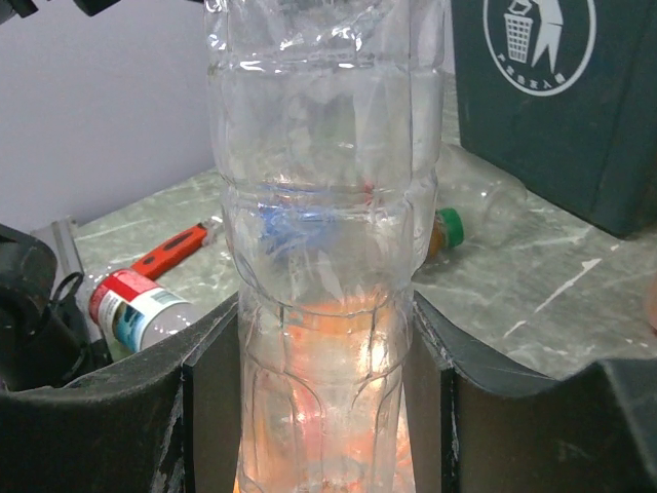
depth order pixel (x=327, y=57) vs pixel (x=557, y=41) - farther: Pixel (x=557, y=41).
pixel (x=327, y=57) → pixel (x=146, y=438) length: 83mm.
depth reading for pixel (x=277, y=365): 123mm.
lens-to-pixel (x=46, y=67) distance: 546mm.
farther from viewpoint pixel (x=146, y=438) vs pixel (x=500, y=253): Pixel (x=500, y=253).
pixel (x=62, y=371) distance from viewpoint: 397mm.
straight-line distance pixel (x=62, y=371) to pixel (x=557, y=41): 524mm.
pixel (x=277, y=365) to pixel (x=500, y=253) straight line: 381mm.
